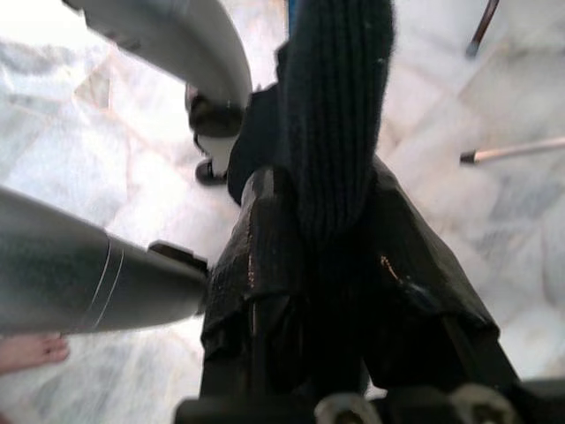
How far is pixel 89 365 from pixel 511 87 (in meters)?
1.180

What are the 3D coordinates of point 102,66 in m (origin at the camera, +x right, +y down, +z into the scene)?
(-0.449, -0.351, 0.870)

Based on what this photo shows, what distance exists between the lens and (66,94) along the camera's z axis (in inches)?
33.76

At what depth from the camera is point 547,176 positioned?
2.743 ft

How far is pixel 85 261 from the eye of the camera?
25.7cm

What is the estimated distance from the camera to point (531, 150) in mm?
737

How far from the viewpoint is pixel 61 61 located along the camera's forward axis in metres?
0.872

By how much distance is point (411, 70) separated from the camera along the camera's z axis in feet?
2.923

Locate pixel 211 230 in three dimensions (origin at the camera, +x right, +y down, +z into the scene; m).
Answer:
(-0.169, 0.051, 0.822)

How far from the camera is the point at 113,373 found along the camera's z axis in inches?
29.88

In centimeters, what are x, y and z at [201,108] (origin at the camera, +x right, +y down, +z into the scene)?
(-10.2, -12.4, 43.7)

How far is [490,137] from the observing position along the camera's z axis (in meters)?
0.854

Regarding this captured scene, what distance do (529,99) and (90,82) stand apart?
3.539ft

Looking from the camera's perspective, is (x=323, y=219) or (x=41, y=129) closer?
(x=323, y=219)

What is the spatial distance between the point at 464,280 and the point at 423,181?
825 mm

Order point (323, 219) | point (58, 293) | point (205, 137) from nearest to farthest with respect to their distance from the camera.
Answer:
point (323, 219) < point (58, 293) < point (205, 137)

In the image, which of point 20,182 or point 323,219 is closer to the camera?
point 323,219

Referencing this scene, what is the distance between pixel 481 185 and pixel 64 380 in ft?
3.385

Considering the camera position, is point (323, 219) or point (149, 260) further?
point (149, 260)

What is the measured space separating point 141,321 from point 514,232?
81.8 centimetres

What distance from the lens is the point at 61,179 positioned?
0.822 m

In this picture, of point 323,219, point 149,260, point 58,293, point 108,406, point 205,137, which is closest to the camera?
point 323,219

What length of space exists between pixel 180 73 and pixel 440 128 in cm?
70.1
